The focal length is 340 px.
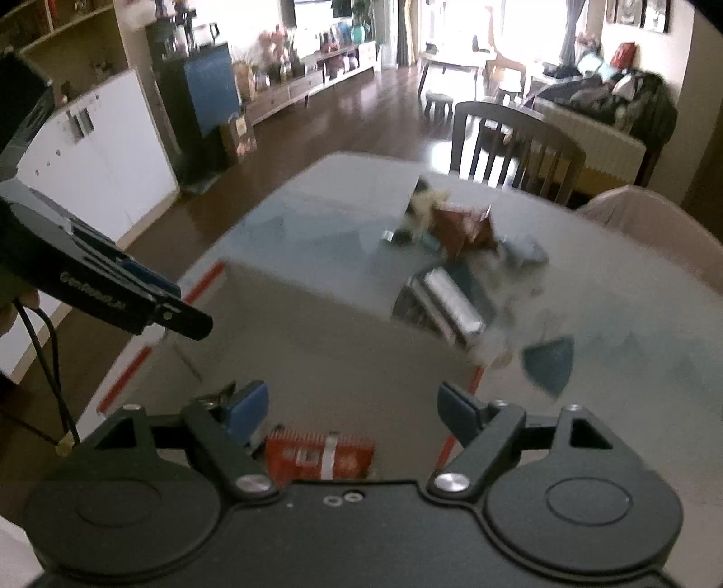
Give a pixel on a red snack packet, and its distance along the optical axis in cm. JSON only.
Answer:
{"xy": [318, 457], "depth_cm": 27.3}

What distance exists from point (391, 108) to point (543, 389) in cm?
298.2

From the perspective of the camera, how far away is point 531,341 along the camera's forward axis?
36.5 centimetres

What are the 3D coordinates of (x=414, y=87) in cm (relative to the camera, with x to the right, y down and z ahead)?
(62.2, -243.7, 307.0)

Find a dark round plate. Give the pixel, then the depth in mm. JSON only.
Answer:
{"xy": [448, 302], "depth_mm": 373}

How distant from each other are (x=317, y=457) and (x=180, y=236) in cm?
173.5

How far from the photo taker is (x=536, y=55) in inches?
111.33

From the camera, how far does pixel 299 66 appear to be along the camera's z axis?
2.318 metres

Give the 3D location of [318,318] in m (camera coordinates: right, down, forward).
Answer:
(-0.037, 0.008, 0.318)

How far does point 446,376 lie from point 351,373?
0.111 m

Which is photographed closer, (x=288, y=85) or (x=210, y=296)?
(x=210, y=296)

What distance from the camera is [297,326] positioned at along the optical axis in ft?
1.148

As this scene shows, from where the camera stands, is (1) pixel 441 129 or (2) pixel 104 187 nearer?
(2) pixel 104 187

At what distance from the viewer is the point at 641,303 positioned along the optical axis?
1.258 feet

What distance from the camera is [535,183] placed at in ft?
5.434

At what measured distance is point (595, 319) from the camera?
1.234 ft

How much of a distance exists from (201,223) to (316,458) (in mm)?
1750

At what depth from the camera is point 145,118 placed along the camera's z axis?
136.0 centimetres

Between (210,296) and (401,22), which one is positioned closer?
(210,296)

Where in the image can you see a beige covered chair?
(650,221)

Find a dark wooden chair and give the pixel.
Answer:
(510,140)
